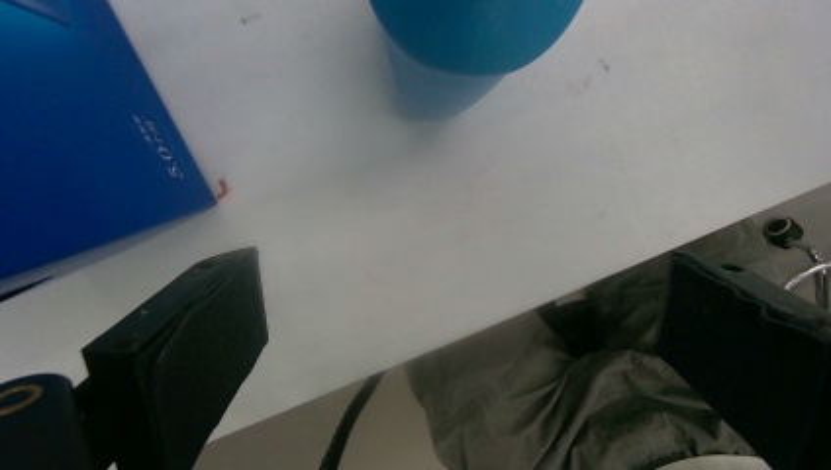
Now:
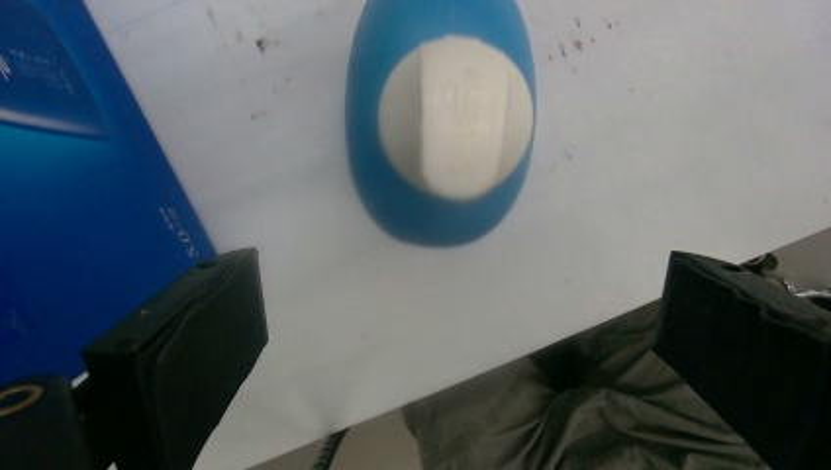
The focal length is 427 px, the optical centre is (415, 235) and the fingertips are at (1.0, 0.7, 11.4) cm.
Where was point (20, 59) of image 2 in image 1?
out of view
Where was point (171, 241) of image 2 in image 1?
[149, 156]
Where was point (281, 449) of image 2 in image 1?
[281, 408]
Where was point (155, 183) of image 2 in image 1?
[130, 89]
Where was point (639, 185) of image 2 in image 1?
[687, 104]
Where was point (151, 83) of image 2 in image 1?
out of view
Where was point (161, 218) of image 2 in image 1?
[136, 128]
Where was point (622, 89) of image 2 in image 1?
out of view
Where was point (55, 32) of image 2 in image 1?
out of view
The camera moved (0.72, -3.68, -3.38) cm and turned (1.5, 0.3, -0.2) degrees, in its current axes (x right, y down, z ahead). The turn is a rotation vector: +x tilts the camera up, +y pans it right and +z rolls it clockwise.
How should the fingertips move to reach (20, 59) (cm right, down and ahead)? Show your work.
Same point in image 1: out of view, so can't triangulate
Estimated depth ~ 18.0 cm
Right of the camera ~ -16.8 cm
Down from the camera ~ -7.5 cm
From the fingertips = (right, down, depth) - fingertips = (-16.8, -7.5, 18.0) - (1.0, 0.7, 11.4) = (-17.8, -8.2, 6.6) cm
Would the fingertips close on that exact spot? no
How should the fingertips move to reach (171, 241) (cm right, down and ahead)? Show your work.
Same point in image 1: (149, 156)
Lens distortion: small
Corrected for the turn = (149, 156) rotated by (-1.5, -0.3, 0.2) degrees = (147, 166)
Parallax in y = 166 - 241 = -75 px
Pixels from centre = 166 - 235 = -69 px
Depth = (focal length * move down - pixels from centre * move ahead) / parallax = (427 * (-3.68) - (-69) * (-3.38)) / (-75) = (-1571.36 - 233.22) / (-75) = -1804.58 / (-75) = 24.1 cm
Right of the camera ~ -14.0 cm
Down from the camera ~ 0.4 cm
From the fingertips = (right, down, depth) - fingertips = (-14.0, 0.4, 24.1) - (1.0, 0.7, 11.4) = (-15.0, -0.3, 12.7) cm
Would the fingertips close on that exact spot? no
